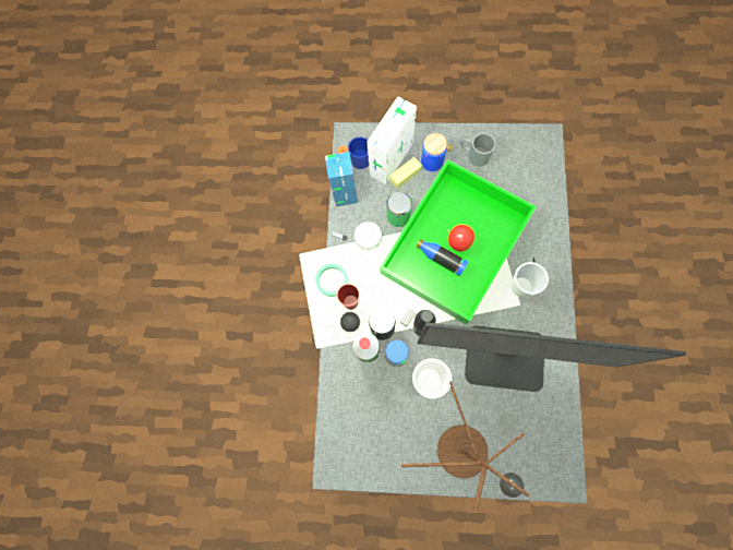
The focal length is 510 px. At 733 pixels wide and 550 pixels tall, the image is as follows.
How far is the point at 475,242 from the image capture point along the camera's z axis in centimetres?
155.9

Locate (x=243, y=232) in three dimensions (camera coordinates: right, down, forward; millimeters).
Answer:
(-545, -187, 2246)

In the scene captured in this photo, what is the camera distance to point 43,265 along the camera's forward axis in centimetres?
224.9

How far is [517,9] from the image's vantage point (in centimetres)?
247.3

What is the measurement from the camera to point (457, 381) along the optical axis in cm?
146.1

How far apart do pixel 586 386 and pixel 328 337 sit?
1.145m

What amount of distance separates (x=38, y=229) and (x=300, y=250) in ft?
3.985

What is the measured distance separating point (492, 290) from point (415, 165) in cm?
45.8

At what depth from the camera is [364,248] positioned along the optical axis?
1.544 metres

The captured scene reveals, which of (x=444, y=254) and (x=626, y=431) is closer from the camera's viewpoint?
(x=444, y=254)

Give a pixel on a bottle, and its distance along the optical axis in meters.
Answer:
[443,256], 1.499 meters

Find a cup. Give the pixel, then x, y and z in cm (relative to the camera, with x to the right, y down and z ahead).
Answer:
(432, 378), at (16.6, 25.8, 127.0)

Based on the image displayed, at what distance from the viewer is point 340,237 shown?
5.196 ft

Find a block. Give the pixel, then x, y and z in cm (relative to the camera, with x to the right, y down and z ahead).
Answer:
(405,172), at (12.3, -32.0, 159.0)

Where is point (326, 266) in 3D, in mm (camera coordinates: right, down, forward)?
(-120, -25, 1539)

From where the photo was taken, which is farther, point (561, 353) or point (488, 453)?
point (488, 453)

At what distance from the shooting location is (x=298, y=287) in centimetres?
217.3

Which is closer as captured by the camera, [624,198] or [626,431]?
[626,431]

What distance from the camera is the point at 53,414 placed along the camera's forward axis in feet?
6.835

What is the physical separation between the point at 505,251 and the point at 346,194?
0.515 meters
